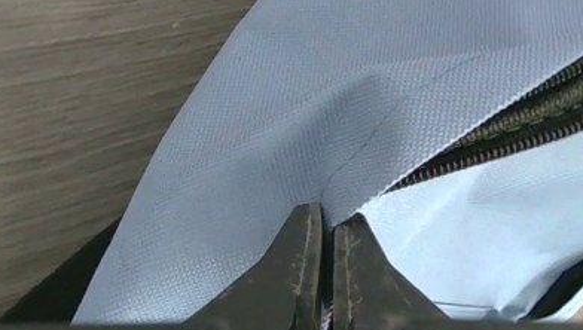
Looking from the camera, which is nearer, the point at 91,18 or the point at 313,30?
the point at 313,30

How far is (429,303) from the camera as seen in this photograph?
3.44 inches

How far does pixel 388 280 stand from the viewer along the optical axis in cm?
9.8

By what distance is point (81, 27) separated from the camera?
0.764 ft

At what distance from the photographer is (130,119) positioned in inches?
9.95

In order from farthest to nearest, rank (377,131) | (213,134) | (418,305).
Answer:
(213,134), (377,131), (418,305)

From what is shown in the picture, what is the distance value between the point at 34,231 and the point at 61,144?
34mm

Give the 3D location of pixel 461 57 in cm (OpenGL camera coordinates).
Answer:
(4.0, 2.5, -14.6)

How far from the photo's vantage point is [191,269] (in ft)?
0.509

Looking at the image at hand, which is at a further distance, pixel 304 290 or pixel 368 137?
pixel 368 137

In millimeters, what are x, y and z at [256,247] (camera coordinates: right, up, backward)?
(-8, -19, -149)

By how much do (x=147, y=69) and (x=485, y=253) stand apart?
154 millimetres

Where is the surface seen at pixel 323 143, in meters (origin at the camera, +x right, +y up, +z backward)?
(0.008, 0.005, -0.147)

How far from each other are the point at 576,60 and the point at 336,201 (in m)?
0.062

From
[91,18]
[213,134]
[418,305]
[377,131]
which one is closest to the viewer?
[418,305]

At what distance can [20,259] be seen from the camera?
9.60 inches

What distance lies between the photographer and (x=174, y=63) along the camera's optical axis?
25.6 cm

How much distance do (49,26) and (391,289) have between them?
0.178m

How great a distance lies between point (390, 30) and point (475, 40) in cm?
2.4

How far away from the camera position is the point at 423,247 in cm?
24.7

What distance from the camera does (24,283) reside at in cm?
24.7

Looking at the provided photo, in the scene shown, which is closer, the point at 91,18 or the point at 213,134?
the point at 213,134
